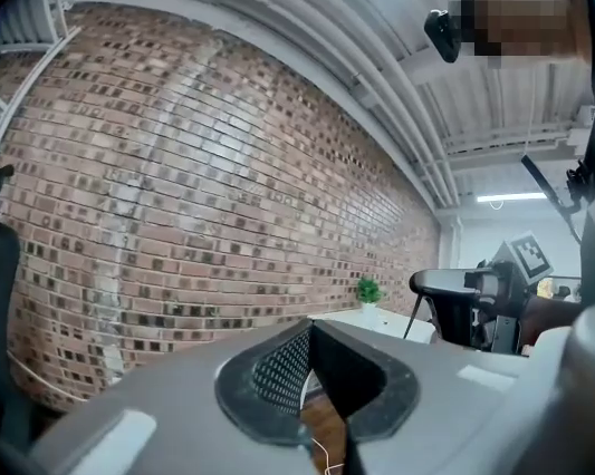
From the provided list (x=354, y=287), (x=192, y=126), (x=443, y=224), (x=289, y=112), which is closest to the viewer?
(x=192, y=126)

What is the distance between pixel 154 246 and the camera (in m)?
0.567

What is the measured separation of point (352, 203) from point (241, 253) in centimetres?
88.2

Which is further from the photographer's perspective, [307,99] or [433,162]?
[433,162]

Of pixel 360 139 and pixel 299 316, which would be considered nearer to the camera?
pixel 299 316

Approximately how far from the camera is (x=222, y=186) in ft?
2.358

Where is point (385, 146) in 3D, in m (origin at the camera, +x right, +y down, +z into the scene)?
(0.939, -0.993, 1.559)

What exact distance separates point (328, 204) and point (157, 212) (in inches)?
36.53

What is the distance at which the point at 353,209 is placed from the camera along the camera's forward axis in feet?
4.052

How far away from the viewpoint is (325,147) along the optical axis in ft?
3.497

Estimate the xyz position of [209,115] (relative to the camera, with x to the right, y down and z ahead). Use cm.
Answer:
(-42.5, -57.7, 65.7)

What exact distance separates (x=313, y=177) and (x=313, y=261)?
518 millimetres

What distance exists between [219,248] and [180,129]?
55.9 centimetres

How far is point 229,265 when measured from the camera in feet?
2.435

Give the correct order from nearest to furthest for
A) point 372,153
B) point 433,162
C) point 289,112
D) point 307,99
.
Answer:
point 289,112
point 307,99
point 372,153
point 433,162

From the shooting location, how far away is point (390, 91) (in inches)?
39.08

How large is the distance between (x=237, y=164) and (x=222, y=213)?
0.246 metres

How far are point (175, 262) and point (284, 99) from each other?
41.97 inches

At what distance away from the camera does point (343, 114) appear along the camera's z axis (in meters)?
1.179

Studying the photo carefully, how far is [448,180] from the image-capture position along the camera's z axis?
1947 millimetres

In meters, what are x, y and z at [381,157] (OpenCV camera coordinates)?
(0.841, -0.821, 1.509)

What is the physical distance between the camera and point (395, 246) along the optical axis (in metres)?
1.689

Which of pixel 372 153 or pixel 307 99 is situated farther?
pixel 372 153
